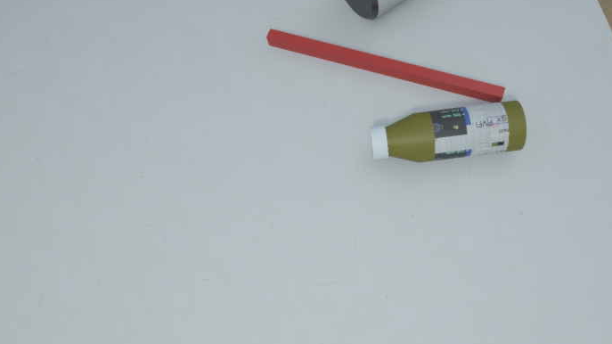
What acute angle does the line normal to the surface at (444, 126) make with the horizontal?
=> 83 degrees
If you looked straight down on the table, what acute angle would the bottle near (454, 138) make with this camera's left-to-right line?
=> 4 degrees
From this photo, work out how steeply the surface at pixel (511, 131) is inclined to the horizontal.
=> 36 degrees
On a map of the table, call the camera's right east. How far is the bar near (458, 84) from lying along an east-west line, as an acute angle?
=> 21 degrees
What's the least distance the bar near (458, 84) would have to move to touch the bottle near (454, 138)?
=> 1.3 cm
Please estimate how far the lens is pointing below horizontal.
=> 67 degrees
